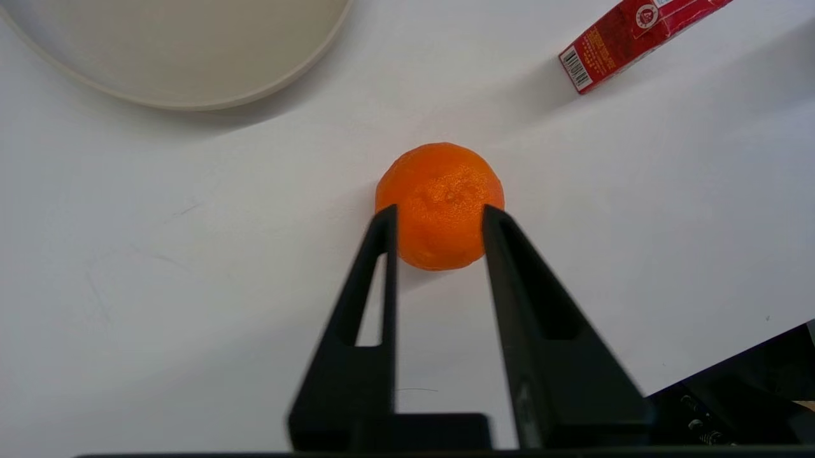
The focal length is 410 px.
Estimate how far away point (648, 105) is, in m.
0.307
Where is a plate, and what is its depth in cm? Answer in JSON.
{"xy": [176, 55], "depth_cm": 25.5}
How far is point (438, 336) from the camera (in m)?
0.281
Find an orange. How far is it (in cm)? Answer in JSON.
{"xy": [440, 183], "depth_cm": 20.9}
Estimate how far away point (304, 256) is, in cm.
26.9
